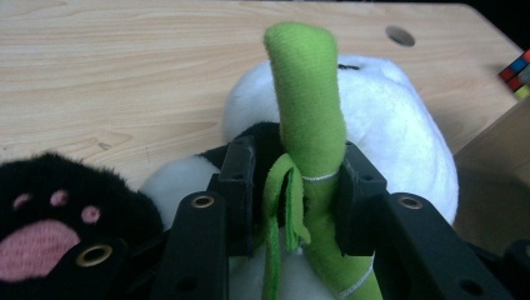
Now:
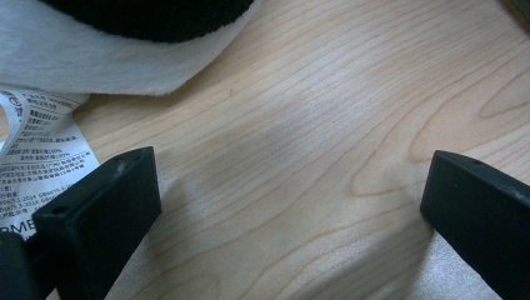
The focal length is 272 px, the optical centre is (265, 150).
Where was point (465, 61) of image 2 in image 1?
out of view
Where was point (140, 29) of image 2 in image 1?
on the gripper
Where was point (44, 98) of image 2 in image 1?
out of view
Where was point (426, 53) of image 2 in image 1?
out of view
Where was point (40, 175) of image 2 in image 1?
out of view
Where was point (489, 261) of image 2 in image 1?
on the gripper
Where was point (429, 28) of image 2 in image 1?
out of view
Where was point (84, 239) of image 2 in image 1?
on the gripper
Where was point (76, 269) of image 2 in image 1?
on the gripper
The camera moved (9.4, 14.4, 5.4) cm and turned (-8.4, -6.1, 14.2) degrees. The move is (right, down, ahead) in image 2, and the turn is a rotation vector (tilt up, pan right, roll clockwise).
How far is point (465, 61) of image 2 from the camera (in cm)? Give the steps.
In image 1: out of view, so can't triangulate
Estimated depth ≈ 12.5 cm
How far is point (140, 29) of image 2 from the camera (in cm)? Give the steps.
In image 1: it moves with the camera, so can't triangulate
Estimated depth ≈ 6.7 cm
